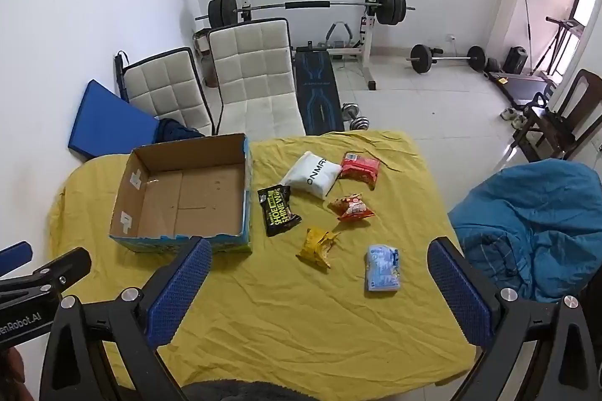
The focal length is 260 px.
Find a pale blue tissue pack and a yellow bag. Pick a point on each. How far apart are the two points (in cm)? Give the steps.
Pale blue tissue pack: pixel (382, 273), depth ≈ 45.5 cm
Yellow bag: pixel (317, 247), depth ≈ 49.1 cm
Offset in the image plane ≈ 13.4 cm
Depth offset = 49.1 - 45.5 = 3.6 cm
Distance = √(offset in the image plane² + depth offset²) = √(13.4² + 3.6²) = 13.9 cm
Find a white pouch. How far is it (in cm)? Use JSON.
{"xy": [311, 175], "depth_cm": 58.4}
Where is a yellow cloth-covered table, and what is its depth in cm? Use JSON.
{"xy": [301, 320], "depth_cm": 43.3}
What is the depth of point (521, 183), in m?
0.739
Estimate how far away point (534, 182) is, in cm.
70.0
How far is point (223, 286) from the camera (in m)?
0.467
